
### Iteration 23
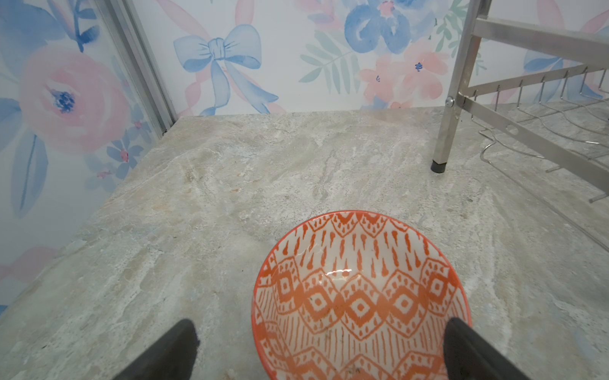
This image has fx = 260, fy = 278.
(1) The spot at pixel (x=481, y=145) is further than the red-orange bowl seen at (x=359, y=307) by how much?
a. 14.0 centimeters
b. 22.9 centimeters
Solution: a
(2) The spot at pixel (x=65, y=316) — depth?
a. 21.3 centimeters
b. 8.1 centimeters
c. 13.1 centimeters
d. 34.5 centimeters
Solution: a
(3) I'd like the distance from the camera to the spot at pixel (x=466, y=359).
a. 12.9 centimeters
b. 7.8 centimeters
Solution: b
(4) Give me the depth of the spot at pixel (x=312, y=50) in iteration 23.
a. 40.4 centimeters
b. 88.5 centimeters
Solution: a

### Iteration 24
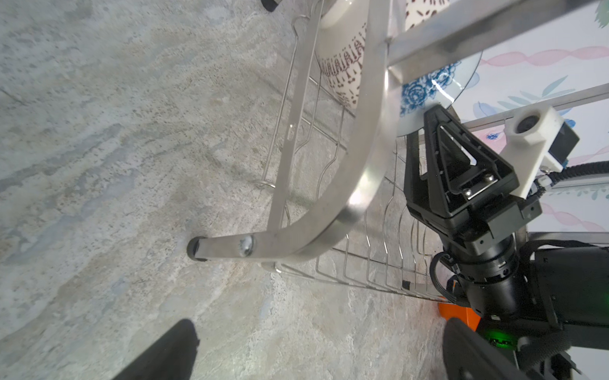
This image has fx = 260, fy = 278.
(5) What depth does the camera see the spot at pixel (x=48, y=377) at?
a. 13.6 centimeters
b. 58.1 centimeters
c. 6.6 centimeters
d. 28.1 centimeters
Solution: a
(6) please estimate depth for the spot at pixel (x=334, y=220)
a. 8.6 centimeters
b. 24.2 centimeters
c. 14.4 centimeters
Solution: a
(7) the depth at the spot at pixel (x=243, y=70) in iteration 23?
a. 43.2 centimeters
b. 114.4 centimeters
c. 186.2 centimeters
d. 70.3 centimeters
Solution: a

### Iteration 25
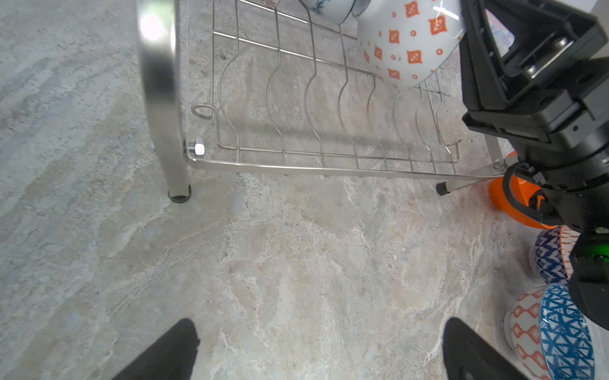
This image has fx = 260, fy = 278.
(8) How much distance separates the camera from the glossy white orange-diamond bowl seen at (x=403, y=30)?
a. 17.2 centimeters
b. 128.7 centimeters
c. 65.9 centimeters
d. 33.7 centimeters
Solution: a

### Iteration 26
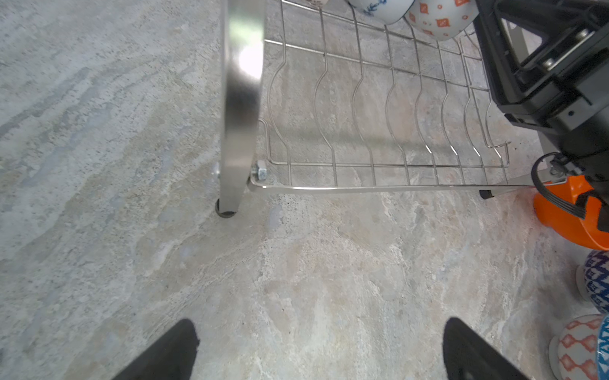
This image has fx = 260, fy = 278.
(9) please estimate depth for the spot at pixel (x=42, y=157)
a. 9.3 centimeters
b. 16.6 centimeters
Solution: b
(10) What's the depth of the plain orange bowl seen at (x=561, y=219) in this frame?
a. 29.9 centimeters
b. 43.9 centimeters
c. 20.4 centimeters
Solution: a
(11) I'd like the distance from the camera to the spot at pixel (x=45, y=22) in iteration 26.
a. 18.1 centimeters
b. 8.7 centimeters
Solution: a
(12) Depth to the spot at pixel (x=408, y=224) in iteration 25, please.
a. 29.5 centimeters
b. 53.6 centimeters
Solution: a
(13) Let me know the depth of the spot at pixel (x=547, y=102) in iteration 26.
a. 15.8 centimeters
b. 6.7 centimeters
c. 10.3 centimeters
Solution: a
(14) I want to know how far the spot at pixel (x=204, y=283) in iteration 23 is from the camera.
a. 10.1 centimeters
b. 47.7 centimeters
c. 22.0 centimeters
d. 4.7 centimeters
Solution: c
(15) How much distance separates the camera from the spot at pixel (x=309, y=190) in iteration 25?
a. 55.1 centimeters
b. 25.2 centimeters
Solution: b
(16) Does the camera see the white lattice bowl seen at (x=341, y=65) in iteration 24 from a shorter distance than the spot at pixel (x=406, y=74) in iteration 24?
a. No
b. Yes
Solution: a
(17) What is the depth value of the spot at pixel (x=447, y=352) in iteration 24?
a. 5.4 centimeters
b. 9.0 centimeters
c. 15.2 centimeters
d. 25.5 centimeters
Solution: b
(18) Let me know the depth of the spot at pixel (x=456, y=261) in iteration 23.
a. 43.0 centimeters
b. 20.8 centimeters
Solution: b
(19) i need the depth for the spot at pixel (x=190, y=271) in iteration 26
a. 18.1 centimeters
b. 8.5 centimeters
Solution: a
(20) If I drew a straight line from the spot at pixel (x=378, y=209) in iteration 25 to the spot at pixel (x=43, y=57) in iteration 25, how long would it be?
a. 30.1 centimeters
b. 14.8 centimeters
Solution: a
